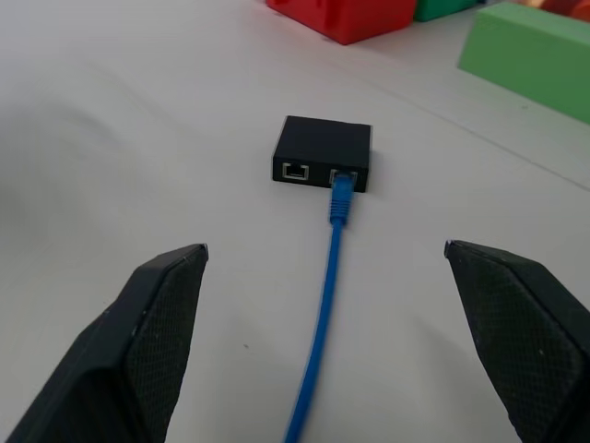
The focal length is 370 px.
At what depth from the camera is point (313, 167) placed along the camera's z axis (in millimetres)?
204

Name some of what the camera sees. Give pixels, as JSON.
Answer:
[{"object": "blue Ethernet cable", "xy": [324, 295]}]

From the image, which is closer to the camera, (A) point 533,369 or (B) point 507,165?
(A) point 533,369

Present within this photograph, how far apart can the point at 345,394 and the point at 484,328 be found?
6.7 centimetres

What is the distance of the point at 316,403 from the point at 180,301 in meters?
0.077

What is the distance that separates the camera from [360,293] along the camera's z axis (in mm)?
161

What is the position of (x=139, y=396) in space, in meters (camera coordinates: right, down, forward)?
(-0.025, 0.029, 0.061)

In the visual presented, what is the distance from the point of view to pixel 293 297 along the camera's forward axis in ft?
0.520

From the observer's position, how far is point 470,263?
0.089 metres

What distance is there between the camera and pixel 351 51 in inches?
13.98

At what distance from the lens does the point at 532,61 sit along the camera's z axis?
0.969ft

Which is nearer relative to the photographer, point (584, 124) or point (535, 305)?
point (535, 305)

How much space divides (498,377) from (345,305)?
8.3 centimetres

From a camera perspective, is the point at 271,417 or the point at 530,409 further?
the point at 271,417

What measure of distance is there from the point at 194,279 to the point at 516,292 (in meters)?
0.072

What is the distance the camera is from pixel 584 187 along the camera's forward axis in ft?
0.748

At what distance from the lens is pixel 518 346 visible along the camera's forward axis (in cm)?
7.0

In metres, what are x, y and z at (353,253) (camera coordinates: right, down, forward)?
(0.031, 0.015, 0.177)
